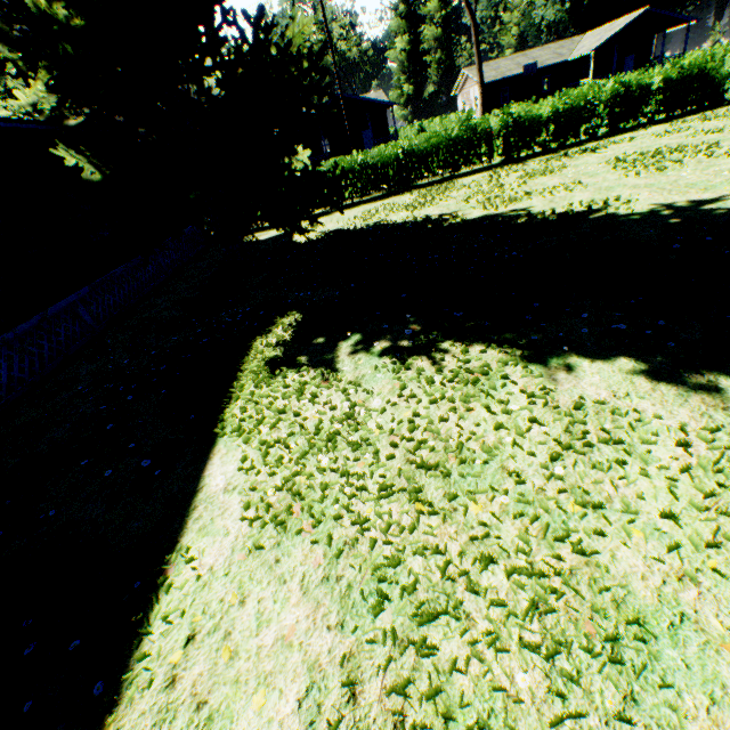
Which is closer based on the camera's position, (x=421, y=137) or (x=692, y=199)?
(x=692, y=199)

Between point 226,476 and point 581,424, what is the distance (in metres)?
3.59

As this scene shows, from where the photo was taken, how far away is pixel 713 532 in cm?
233

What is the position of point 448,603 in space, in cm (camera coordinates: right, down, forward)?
(55, 157, 240)

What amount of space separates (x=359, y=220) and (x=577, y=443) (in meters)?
12.7

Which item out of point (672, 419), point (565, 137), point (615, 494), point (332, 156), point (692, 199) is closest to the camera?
point (615, 494)

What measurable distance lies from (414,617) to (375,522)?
724mm

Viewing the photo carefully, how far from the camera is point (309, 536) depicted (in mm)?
3066

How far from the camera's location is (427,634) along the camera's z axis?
2.26 meters

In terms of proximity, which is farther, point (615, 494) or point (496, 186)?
point (496, 186)

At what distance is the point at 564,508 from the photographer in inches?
109

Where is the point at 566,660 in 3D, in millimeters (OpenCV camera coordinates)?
(1119, 1646, 2029)

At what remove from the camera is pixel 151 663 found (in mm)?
2529

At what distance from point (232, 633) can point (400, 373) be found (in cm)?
316

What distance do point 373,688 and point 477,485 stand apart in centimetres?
157

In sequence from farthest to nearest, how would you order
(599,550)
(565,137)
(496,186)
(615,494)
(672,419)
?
(565,137) → (496,186) → (672,419) → (615,494) → (599,550)

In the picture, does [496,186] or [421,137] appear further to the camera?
[421,137]

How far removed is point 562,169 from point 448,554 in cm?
1504

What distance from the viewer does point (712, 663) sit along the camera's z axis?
6.20 ft

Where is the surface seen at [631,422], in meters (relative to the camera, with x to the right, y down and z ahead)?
(2.38, 0.52, 3.26)

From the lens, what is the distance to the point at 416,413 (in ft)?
13.0

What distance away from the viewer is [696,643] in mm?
1964

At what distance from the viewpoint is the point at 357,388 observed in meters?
4.71
